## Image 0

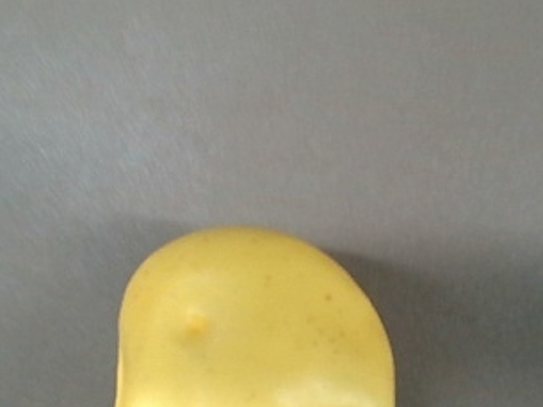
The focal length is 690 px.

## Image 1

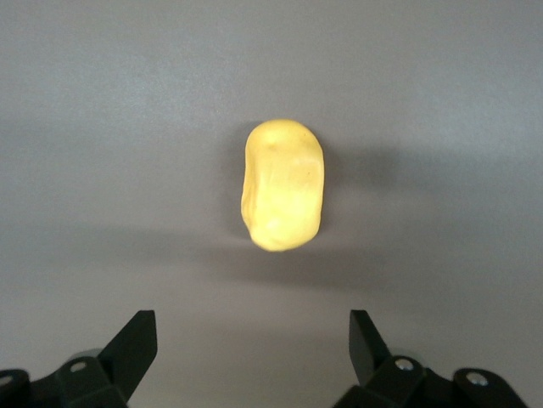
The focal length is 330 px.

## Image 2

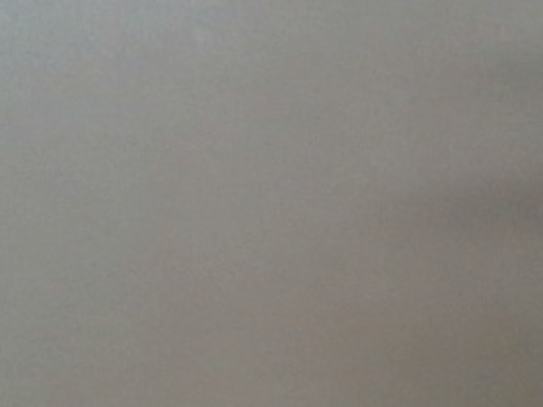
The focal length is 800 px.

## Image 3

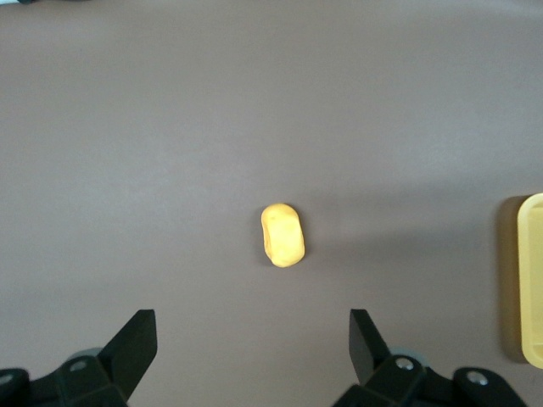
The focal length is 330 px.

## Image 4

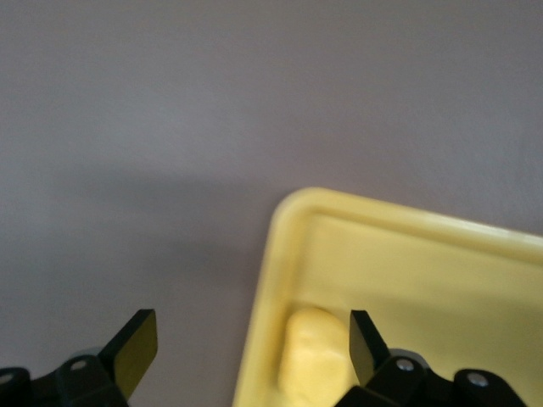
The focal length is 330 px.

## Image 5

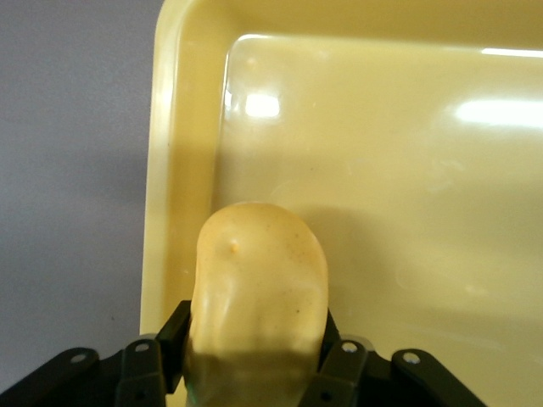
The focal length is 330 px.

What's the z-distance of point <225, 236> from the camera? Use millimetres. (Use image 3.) 495
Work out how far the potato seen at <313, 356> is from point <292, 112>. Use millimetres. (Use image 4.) 204
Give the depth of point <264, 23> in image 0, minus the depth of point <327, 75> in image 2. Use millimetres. -401
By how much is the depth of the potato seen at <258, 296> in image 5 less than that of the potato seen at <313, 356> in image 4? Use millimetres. 135
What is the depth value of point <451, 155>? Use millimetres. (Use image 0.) 159
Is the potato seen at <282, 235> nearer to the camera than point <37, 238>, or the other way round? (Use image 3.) potato seen at <282, 235>
